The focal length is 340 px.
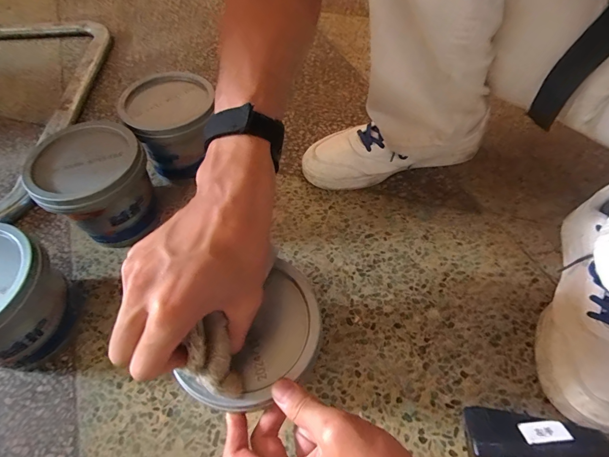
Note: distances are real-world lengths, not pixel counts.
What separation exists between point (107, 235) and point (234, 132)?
0.263 m

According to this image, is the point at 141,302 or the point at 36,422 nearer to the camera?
the point at 141,302

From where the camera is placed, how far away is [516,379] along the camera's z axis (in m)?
0.360

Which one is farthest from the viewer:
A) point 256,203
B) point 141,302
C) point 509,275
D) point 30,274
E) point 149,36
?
point 149,36

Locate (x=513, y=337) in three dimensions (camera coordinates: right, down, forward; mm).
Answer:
(229, 119, 383)

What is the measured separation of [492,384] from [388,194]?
0.260m

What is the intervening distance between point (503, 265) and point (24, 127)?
0.780 meters

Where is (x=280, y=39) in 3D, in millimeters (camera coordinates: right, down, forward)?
(-19, -149, 263)

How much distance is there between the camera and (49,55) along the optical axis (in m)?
0.688

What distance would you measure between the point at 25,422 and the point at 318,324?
0.313 meters

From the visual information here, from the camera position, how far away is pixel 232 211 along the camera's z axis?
0.741 ft

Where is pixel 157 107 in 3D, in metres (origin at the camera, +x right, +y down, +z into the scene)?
(-0.194, -0.160, 0.438)

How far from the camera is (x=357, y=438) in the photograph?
0.635ft

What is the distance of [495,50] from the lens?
12.59 inches

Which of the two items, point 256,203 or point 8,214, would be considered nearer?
point 256,203

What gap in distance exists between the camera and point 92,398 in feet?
1.135

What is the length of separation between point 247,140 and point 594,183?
21.69 inches

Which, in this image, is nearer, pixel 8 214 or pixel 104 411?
pixel 104 411

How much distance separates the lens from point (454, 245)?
0.448m

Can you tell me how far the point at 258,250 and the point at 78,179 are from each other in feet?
0.854

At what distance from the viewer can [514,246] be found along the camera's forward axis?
449 millimetres

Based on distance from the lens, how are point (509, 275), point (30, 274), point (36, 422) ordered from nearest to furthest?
point (30, 274) → point (36, 422) → point (509, 275)

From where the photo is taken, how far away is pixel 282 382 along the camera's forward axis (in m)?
0.247
